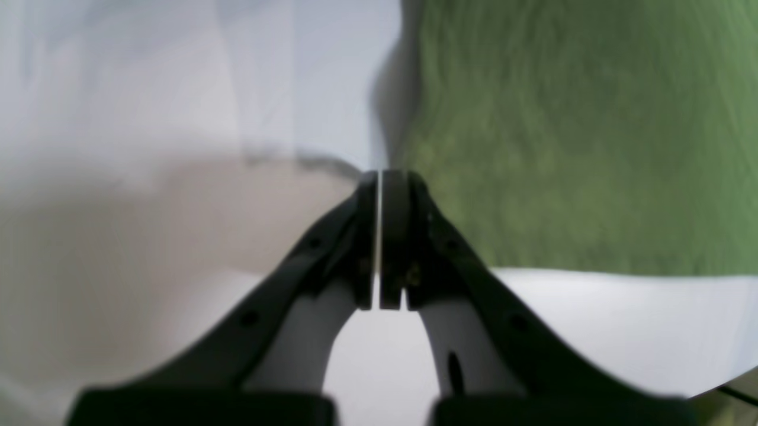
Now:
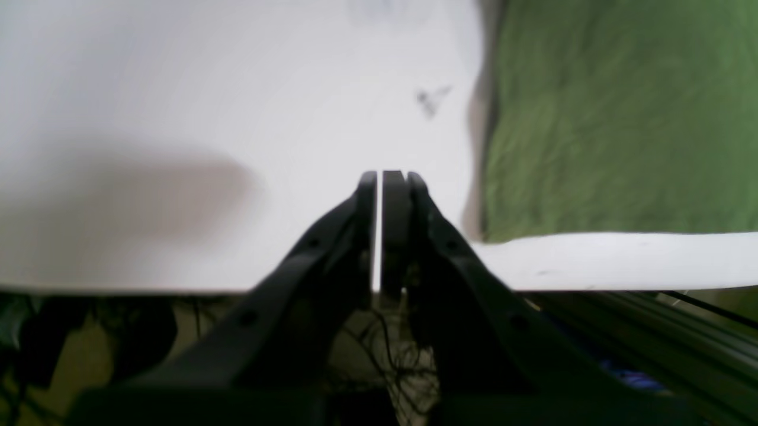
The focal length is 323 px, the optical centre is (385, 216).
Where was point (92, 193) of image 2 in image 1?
out of view
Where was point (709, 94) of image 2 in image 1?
[684, 229]
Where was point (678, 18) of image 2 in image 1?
[665, 157]
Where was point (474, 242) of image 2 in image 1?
hidden
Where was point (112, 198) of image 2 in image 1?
out of view
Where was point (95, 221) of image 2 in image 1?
out of view
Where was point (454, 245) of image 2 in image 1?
on the gripper
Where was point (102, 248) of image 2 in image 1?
out of view
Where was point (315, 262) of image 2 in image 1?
on the gripper
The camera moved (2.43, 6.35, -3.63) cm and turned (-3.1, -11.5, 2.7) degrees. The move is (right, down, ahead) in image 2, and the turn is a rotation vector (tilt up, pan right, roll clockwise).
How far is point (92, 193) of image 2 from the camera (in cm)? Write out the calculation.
In image 1: out of view, so can't triangulate
Depth ≈ 15.0 cm
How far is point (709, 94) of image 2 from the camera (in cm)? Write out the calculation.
In image 1: (684, 229)
Lens distortion: too large to triangulate
Depth ≈ 19.4 cm
